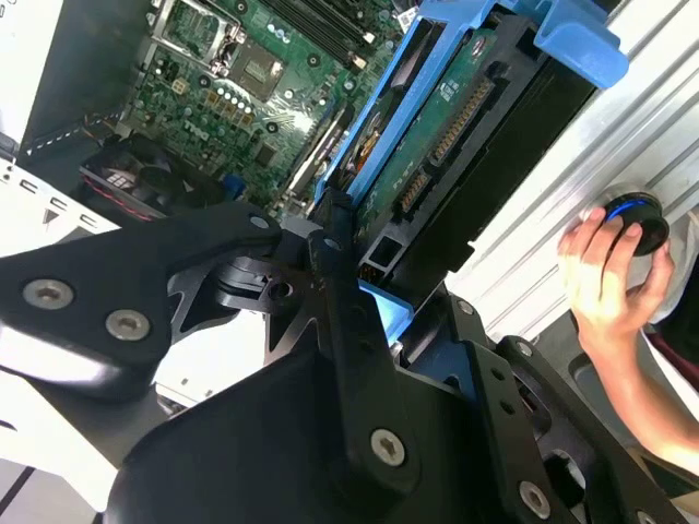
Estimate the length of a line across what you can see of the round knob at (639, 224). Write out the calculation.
True span ≈ 6.5 cm
Edges: (622, 194), (654, 251)
Apparent span = √((654 − 622)² + (251 − 194)²) = 65 px
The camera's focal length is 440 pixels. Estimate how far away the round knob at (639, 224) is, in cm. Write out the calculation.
Depth = focal length × true span ÷ apparent span = 440 × 6.5 ÷ 65 = 44.0 cm
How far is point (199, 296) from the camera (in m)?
0.103
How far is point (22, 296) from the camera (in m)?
0.062
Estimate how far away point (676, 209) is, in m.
0.462
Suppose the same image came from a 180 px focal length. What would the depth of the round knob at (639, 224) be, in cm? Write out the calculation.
Depth = focal length × true span ÷ apparent span = 180 × 6.5 ÷ 65 = 18.0 cm
